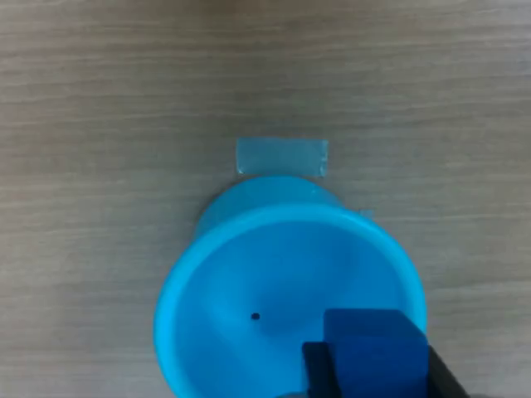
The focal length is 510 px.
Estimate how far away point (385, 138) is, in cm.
24.3
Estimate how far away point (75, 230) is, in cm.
24.6
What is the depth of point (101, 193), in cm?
24.1
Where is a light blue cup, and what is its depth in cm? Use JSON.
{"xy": [279, 254], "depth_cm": 25.4}
